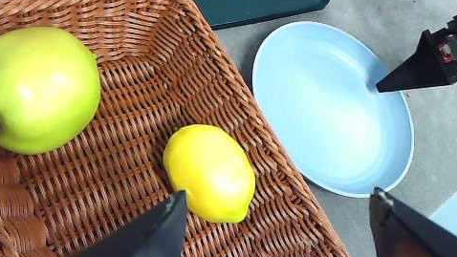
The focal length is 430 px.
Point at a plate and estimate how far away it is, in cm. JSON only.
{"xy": [368, 163], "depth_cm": 46.5}
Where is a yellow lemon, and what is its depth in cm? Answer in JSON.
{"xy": [209, 172], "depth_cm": 29.7}
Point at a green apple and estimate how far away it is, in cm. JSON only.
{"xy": [31, 89], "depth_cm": 24.8}
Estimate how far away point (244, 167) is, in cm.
31.1
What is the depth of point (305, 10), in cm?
51.7
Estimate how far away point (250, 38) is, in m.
0.460
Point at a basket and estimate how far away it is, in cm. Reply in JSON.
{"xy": [282, 202], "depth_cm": 33.6}
